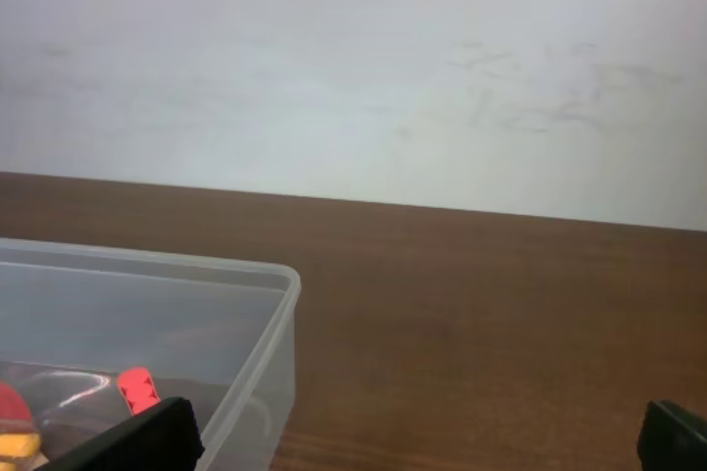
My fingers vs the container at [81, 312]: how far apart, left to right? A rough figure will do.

Estimate: 23 cm left.

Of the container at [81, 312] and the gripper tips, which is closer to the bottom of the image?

The gripper tips are closer to the bottom edge than the container at [81, 312].

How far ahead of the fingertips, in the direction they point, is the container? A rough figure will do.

Approximately 19 cm.

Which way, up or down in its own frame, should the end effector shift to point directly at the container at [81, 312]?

It's down.

